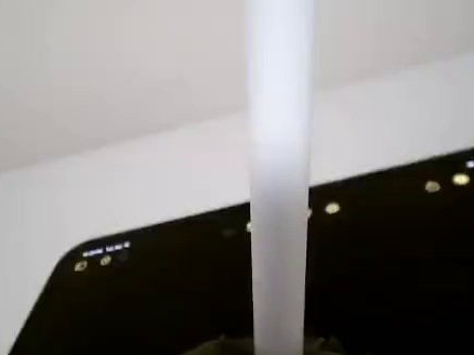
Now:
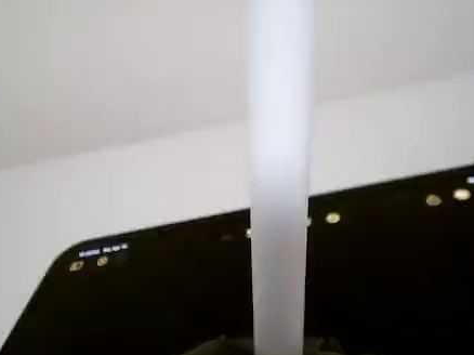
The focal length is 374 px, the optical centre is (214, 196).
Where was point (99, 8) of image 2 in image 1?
[89, 5]
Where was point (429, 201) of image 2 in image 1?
[428, 188]
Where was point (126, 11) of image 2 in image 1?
[116, 7]
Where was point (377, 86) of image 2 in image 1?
[373, 72]
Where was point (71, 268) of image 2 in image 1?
[76, 269]
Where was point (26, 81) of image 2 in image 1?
[20, 83]
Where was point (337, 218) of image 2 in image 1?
[336, 208]
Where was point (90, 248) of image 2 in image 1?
[93, 248]
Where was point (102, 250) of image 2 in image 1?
[105, 249]
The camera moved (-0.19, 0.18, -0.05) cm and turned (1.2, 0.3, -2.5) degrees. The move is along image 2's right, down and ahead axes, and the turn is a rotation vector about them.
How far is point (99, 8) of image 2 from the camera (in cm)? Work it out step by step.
In image 1: (89, 5)
Lens distortion: small
With the camera's turn undone = (89, 5) rotated by (-1.2, -0.3, 2.5) degrees = (96, 9)
Parallax in x = 96 - 99 = -3 px, too small to triangulate
Depth ≈ 29.7 cm
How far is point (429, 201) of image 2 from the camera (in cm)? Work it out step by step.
In image 1: (428, 188)
Lens distortion: small
With the camera's turn undone = (428, 188) rotated by (-1.2, -0.3, 2.5) degrees = (425, 205)
Parallax in x = 425 - 429 = -4 px, too small to triangulate
Depth ≈ 17.4 cm
